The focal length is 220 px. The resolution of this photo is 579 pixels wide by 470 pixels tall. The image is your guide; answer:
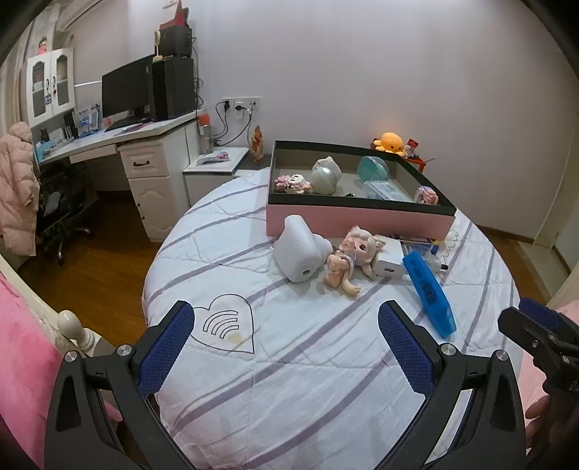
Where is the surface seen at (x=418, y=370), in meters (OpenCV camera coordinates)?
(0.052, 0.051, 0.063)

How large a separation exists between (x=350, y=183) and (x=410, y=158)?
1.125 meters

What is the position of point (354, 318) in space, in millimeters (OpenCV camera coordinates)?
(68, 77, 196)

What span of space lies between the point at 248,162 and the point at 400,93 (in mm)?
1091

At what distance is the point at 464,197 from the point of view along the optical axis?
56.14 inches

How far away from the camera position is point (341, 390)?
14.1 cm

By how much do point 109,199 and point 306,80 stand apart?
6.883 ft

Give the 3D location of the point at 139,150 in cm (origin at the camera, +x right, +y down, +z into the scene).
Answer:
(-73.0, -44.2, 88.7)

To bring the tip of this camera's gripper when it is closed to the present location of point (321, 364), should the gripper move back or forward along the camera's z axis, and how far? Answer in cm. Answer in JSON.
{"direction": "forward", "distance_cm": 2.9}

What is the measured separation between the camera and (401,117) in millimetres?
1160

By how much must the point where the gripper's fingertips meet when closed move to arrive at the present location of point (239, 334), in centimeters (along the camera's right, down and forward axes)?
(-3.9, 4.9, 4.8)

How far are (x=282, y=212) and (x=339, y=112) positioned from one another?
49.44 inches

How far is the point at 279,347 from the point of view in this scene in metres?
0.171

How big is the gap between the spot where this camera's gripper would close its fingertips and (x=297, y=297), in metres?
0.088

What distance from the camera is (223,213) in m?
0.319

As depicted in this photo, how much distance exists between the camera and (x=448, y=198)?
1462 millimetres

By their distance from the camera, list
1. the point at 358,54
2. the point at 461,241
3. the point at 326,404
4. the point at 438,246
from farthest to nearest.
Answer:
1. the point at 358,54
2. the point at 461,241
3. the point at 438,246
4. the point at 326,404

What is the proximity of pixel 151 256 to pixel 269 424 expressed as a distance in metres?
1.369

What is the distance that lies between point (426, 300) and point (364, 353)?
92 mm

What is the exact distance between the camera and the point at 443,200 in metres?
0.292

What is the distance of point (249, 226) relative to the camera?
299mm

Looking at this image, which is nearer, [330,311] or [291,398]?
[291,398]

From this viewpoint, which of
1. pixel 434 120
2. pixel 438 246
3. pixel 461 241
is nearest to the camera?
pixel 438 246

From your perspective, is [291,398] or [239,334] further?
[239,334]

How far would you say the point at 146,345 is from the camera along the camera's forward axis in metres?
0.067

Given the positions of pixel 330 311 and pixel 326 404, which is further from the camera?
pixel 330 311

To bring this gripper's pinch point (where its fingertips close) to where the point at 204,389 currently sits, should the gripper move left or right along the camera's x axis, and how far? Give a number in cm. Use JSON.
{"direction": "left", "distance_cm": 6.2}
